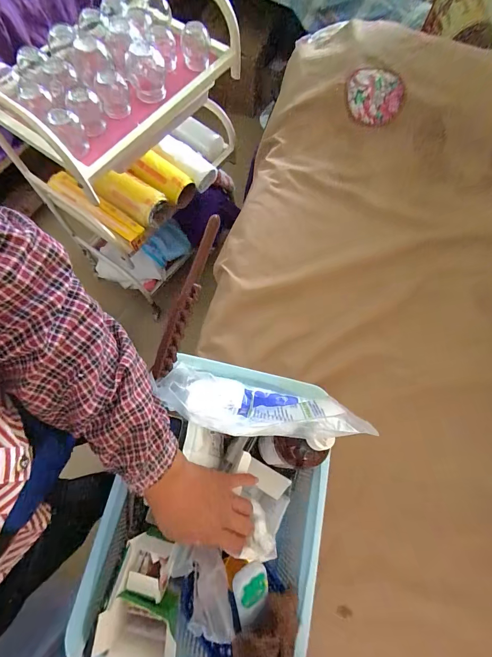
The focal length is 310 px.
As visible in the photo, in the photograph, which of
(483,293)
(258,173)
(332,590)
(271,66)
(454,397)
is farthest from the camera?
(271,66)

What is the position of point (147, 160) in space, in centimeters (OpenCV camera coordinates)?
(-26.5, -45.3, 84.6)

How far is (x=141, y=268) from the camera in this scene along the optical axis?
1076 millimetres

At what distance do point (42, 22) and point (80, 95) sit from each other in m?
0.55

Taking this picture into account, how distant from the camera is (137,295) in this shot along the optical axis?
3.702 feet

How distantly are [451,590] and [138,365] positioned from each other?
1.793 ft

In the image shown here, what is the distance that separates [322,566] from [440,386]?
1.169ft

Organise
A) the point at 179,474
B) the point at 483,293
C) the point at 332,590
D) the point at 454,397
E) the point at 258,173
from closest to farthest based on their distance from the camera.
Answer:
1. the point at 179,474
2. the point at 332,590
3. the point at 454,397
4. the point at 483,293
5. the point at 258,173

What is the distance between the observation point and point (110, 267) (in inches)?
42.22

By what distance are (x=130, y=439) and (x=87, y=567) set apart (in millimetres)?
229

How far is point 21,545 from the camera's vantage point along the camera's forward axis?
0.31 metres

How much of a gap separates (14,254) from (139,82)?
700mm

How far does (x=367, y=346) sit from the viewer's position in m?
0.58

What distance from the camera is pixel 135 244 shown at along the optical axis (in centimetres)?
84.3

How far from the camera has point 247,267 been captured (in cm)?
62.4

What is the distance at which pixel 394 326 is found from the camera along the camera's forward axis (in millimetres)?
594

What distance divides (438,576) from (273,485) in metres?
0.27

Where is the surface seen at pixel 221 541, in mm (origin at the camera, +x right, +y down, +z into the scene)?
(-27, 240, 355)

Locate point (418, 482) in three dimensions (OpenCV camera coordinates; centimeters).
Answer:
(27.7, 24.7, 50.6)

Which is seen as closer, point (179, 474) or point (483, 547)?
point (179, 474)

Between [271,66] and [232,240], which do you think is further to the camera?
[271,66]

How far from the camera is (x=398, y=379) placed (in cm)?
56.2

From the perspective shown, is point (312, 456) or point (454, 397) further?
point (454, 397)
